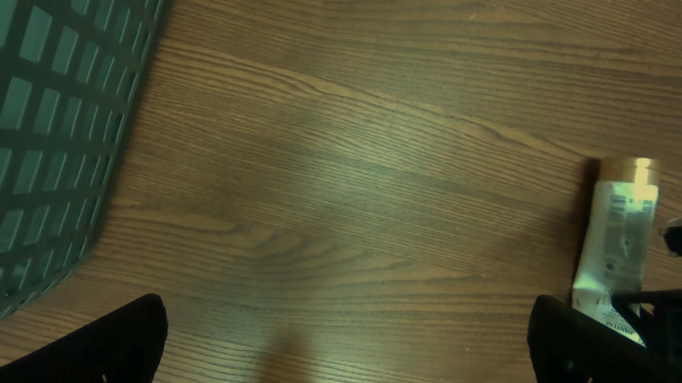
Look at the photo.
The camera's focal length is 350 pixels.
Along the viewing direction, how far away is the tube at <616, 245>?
34.3 centimetres

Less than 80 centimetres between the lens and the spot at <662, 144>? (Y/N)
Y

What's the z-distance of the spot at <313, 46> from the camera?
34.3 centimetres

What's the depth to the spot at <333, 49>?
34.5 centimetres

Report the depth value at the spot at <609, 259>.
34.6 centimetres

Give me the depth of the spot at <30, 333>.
33.1 centimetres

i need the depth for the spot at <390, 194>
35.7 centimetres

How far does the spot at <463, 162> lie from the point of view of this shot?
36.2 centimetres

